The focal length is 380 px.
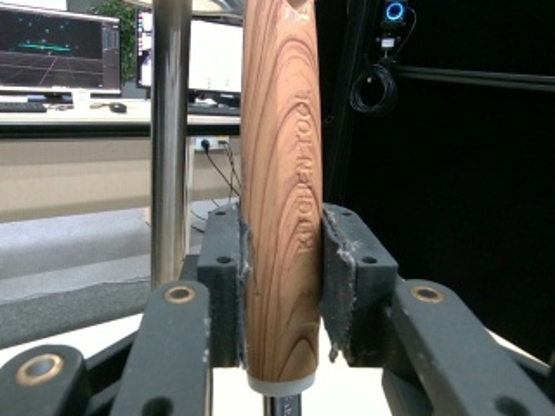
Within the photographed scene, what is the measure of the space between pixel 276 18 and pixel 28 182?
165.2cm

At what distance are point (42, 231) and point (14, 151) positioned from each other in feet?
2.773

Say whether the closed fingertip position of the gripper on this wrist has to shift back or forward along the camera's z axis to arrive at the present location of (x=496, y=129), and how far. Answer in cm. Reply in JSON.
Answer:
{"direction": "forward", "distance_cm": 106.0}

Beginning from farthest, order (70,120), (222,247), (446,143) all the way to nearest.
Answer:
(446,143)
(70,120)
(222,247)

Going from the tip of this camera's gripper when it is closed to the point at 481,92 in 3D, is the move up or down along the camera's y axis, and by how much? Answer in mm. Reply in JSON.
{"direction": "up", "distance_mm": 360}

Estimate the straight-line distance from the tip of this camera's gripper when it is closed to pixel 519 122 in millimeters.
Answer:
1254

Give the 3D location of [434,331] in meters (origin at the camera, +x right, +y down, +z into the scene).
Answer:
(0.026, 0.020, 0.063)

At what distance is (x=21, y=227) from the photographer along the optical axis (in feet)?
6.706

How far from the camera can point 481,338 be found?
0.205ft

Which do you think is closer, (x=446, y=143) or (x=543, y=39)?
(x=543, y=39)

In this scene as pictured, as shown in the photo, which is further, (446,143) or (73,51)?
(73,51)

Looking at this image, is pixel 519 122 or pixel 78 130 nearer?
pixel 78 130

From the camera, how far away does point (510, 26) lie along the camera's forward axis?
1113 mm

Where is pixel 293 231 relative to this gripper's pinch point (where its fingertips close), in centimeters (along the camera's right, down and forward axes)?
(0.3, -0.2, -1.9)

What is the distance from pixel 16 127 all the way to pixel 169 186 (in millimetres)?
998

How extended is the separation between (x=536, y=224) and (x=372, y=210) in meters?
0.557

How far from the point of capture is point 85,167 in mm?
1513

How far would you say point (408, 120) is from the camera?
137.8cm

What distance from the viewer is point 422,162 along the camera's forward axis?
4.474ft

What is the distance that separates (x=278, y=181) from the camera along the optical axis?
0.310ft

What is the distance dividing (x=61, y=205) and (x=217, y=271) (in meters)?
1.693

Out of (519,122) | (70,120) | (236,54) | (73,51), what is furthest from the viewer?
(236,54)

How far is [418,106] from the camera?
1.343m

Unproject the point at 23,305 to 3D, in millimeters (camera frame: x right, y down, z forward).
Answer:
(-1042, 403, 1462)

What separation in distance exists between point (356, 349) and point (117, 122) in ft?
3.790

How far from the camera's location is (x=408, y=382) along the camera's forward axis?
73 millimetres

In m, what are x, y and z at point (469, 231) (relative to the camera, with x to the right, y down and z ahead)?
(0.624, 0.077, 1.276)
